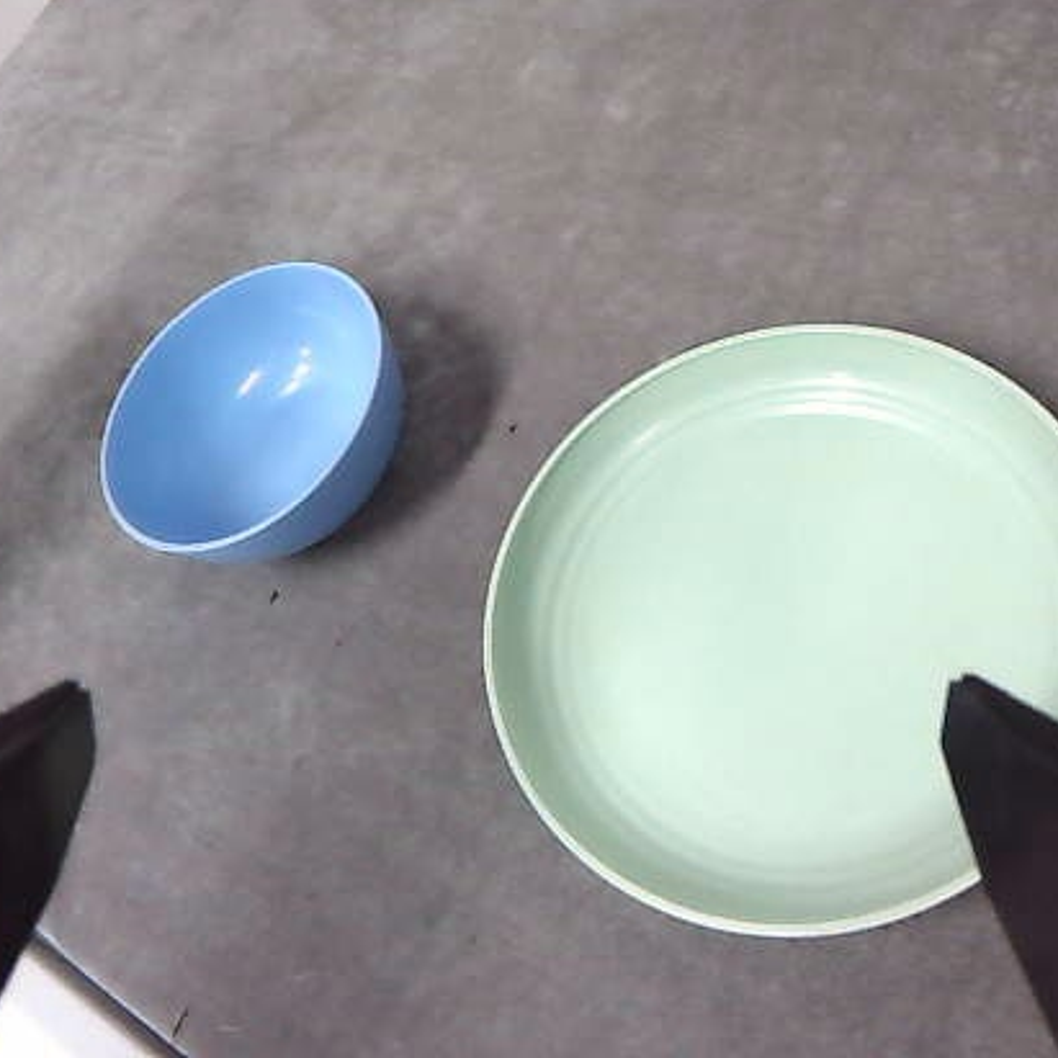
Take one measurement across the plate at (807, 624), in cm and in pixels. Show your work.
Actual span ≈ 19.6 cm
Edges: (588, 863), (1016, 386)
Span in the image = √((1016 − 588)² + (863 − 386)²) = 641 px
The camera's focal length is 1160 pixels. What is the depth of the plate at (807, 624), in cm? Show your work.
Depth = focal length × actual span / span in the image = 1160 × 19.6 / 641 = 35.5 cm
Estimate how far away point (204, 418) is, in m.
0.51
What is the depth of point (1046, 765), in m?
0.10
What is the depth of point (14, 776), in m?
0.11
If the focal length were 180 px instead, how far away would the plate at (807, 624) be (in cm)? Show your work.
Depth = focal length × actual span / span in the image = 180 × 19.6 / 641 = 5.5 cm
